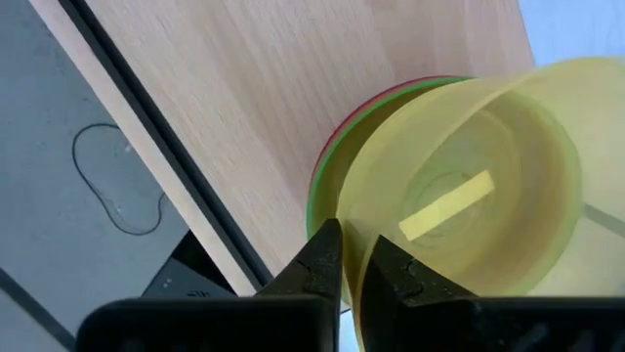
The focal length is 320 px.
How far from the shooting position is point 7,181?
108.6cm

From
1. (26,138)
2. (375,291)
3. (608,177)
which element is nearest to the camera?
(375,291)

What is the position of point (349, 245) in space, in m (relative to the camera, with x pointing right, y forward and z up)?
(0.010, 0.092, -0.019)

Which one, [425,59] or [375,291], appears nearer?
[375,291]

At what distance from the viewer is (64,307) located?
4.139ft

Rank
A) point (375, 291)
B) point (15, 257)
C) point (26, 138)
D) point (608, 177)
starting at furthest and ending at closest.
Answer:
point (15, 257) → point (26, 138) → point (608, 177) → point (375, 291)

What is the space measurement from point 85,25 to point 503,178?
24.1 cm

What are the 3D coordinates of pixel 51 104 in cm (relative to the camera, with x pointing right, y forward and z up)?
(-85.3, 101.0, 24.2)

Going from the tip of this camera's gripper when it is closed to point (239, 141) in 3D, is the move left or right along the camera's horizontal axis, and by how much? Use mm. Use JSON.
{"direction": "left", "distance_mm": 52}

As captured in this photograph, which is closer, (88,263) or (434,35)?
(434,35)

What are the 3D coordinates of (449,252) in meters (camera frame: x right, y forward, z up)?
(0.059, 0.139, -0.032)

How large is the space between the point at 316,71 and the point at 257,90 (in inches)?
1.29

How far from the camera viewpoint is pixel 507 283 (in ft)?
0.447

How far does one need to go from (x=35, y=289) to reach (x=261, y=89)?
158.7cm

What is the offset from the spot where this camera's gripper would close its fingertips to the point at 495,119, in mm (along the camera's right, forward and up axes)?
(60, 12, 42)

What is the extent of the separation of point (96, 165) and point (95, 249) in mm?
337

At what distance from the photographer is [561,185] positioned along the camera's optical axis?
0.425 ft

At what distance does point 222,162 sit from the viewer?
0.588 feet

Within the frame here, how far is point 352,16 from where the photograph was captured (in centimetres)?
15.8

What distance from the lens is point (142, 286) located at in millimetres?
1237

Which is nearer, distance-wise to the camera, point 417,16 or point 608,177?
point 608,177

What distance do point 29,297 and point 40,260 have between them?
7.46 inches

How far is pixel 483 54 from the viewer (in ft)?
0.544

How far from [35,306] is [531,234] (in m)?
1.721

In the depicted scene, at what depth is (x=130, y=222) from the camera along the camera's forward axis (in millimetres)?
1146

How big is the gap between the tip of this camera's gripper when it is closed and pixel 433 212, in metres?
0.045

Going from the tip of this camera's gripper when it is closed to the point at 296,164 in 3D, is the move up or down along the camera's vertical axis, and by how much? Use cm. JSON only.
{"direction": "up", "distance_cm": 2.7}
